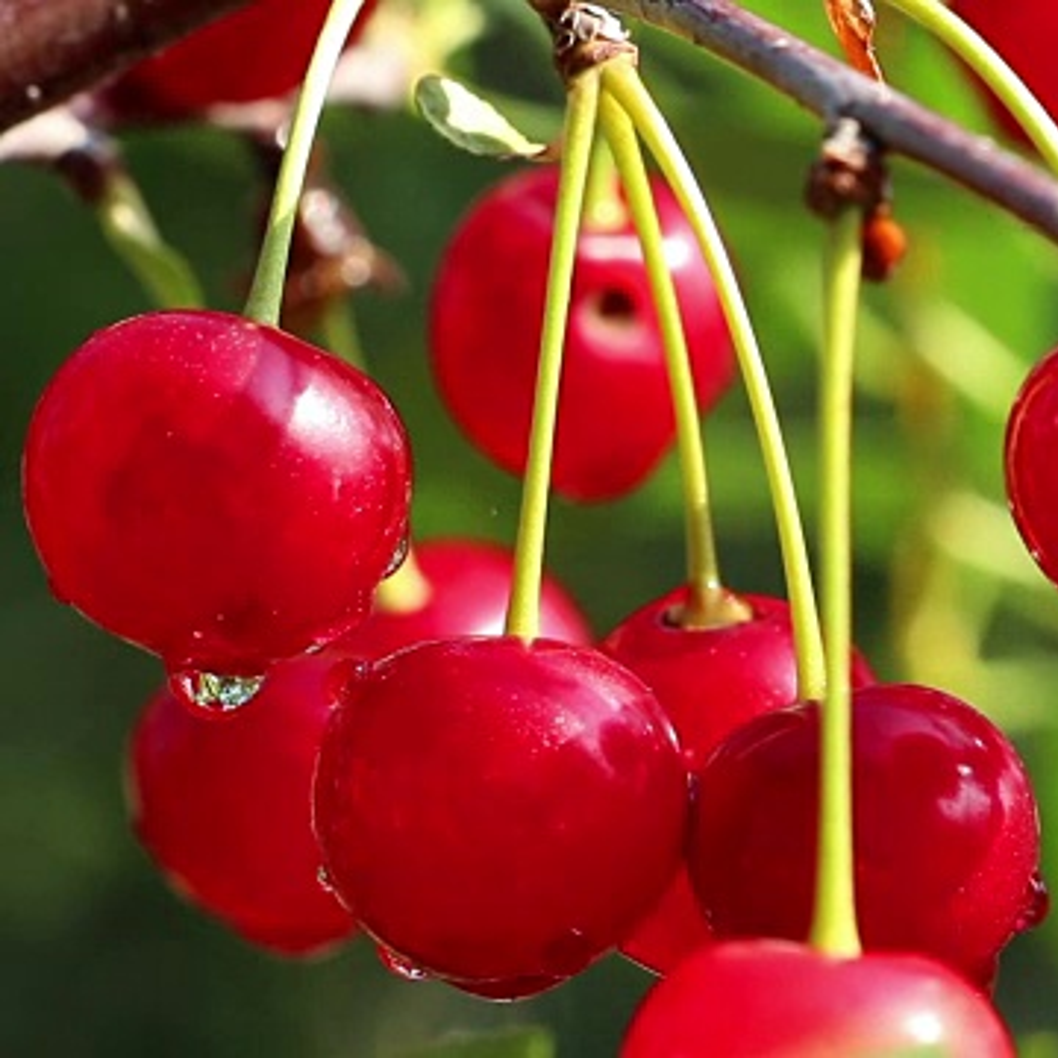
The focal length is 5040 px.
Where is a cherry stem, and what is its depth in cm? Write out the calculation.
Location: (836, 595)
Opposite edges: (836, 953), (847, 207)
Size in the image = sqrt((847 - 836)^2 + (953 - 207)^2) = 746 px
Physical size ≈ 3.5 cm
Distance = focal length * physical size / size in the image = 5040 * 3.5 / 746 = 23.6 cm
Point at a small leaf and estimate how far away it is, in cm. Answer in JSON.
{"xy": [471, 121], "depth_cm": 26.5}
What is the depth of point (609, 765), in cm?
24.9
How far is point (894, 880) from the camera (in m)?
0.249
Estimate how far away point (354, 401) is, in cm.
25.6
